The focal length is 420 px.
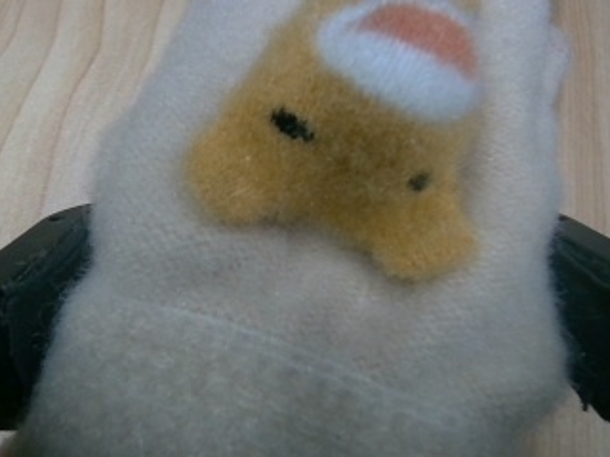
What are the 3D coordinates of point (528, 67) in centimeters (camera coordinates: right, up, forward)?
(3.6, 2.6, 7.0)

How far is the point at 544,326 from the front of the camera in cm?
6.0

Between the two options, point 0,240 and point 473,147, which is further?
point 0,240

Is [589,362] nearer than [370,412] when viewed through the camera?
No

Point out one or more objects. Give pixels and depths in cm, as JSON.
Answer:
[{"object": "toy", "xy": [326, 237], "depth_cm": 5.3}]

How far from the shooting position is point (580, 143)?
0.391 feet

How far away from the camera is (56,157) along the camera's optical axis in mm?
105

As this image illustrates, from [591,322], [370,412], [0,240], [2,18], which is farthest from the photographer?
[2,18]

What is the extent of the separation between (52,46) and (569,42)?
0.156 meters

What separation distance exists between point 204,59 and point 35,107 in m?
0.075

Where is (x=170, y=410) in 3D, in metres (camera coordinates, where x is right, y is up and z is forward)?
(-0.015, -0.020, 0.044)

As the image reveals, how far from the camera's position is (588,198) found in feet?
0.371

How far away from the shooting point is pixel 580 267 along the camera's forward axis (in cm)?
7.0

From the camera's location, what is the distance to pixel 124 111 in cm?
11.1

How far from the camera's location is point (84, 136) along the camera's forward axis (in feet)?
0.353

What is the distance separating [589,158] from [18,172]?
6.02 inches

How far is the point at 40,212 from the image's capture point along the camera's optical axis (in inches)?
3.89

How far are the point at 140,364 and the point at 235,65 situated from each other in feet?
0.142
